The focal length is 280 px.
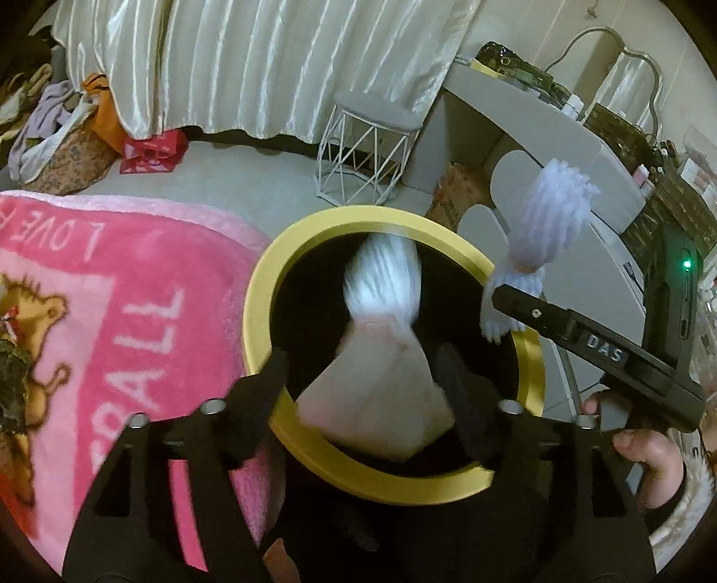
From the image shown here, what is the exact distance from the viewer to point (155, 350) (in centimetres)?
14.8

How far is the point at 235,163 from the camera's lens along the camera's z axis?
1113mm

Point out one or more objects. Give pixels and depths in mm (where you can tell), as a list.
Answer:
- pink blanket [112,287]
- yellow-rimmed trash bin [260,309]: 171 mm

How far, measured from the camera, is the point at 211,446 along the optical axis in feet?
0.183

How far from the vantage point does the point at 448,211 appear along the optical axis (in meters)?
1.056

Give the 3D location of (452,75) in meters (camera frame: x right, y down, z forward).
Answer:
(0.406, -0.909, 0.886)

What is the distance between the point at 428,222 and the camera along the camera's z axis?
29.3 centimetres

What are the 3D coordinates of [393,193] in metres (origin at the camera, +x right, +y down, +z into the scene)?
(0.177, -0.461, 1.332)

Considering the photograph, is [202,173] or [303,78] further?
[202,173]

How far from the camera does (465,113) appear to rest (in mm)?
1056

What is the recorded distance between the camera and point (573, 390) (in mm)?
355

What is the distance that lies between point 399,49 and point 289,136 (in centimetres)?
67.2

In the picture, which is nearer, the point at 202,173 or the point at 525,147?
the point at 525,147

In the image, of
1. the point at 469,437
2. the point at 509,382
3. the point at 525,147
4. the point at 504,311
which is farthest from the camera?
the point at 525,147

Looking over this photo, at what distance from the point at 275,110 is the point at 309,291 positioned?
1168 millimetres

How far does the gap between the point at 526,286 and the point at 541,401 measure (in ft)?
0.348

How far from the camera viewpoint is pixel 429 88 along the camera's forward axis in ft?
3.159

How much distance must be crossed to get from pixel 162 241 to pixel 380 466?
0.242 metres
